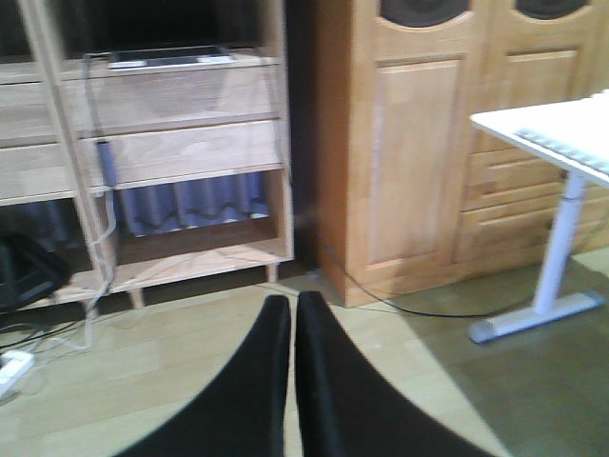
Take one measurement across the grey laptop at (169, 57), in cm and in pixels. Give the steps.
Actual size: about 31.0 cm
Edge pixels: (108, 62), (229, 54)
Size in the image = sqrt((229 - 108)^2 + (62 - 54)^2) = 121 px
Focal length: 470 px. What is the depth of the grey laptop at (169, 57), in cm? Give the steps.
Distance from the camera = focal length * actual size / size in the image = 470 * 31.0 / 121 = 120.4 cm
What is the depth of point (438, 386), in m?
1.244
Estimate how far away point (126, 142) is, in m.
1.260
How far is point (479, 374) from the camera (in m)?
1.274
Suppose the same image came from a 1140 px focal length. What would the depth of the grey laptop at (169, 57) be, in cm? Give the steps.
Distance from the camera = focal length * actual size / size in the image = 1140 * 31.0 / 121 = 292.1 cm
